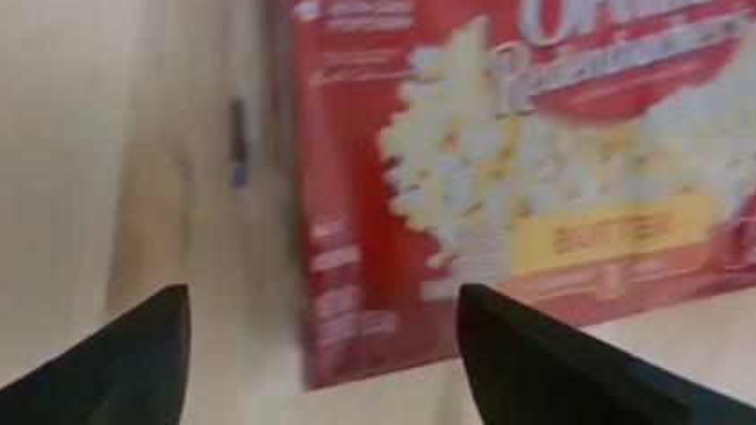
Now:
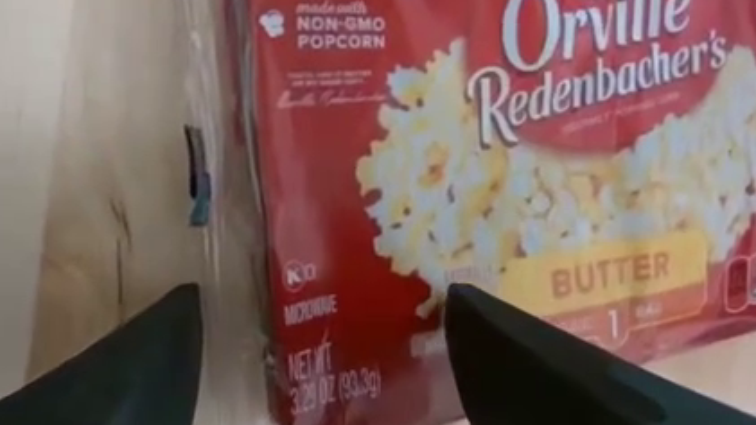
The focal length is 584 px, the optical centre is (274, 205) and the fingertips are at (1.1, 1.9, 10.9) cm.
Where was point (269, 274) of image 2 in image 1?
[303, 227]
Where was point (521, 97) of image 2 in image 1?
[537, 70]
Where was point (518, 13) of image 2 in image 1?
out of view
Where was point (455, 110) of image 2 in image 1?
[473, 83]
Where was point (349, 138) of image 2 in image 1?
[374, 111]
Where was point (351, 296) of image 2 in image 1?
[371, 247]
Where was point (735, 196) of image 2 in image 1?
[744, 161]
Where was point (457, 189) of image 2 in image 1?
[471, 155]
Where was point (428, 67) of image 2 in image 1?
[449, 44]
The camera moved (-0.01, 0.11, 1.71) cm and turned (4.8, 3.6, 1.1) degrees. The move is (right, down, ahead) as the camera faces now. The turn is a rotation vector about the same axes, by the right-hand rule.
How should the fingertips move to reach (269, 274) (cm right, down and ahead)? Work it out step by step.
Same point in image 1: (303, 227)
Lens distortion: small
Without the rotation = (303, 227) rotated by (-4.8, -3.6, -1.1) degrees = (267, 276)
Parallax in x = 267 − 269 = -2 px, too small to triangulate
Depth ≈ 9.5 cm
Right of the camera = (x − centre x) × depth ÷ focal length = (269 − 274) × 9.5 ÷ 584 = -0.1 cm
Down from the camera = (y − centre y) × depth ÷ focal length = (274 − 205) × 9.5 ÷ 584 = 1.1 cm
From the fingertips = (right, down, depth) − fingertips = (-0.1, 1.1, 9.5) − (1.1, 1.9, 10.9) = (-1.2, -0.8, -1.4) cm
Between the fingers? maybe
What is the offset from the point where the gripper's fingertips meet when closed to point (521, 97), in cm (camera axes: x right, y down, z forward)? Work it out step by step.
Same point in image 1: (537, 70)
Lens distortion: small
Without the rotation = (537, 70) rotated by (-4.8, -3.6, -1.1) degrees = (488, 119)
Parallax in x = 488 − 521 = -33 px
Pixels from centre = 488 − 274 = 214 px
Depth = (focal length × move right − pixels from centre × move ahead) ÷ parallax = (584 × (-0.01) − 214 × 1.71) ÷ (-33) = (-5.84 − 365.94) ÷ (-33) = -371.78 ÷ (-33) = 11.3 cm
Right of the camera = (x − centre x) × depth ÷ focal length = (521 − 274) × 11.3 ÷ 584 = 4.8 cm
Down from the camera = (y − centre y) × depth ÷ focal length = (97 − 205) × 11.3 ÷ 584 = -2.1 cm
From the fingertips = (right, down, depth) − fingertips = (4.8, -2.1, 11.3) − (1.1, 1.9, 10.9) = (3.7, -4.0, 0.4) cm
Between the fingers? no
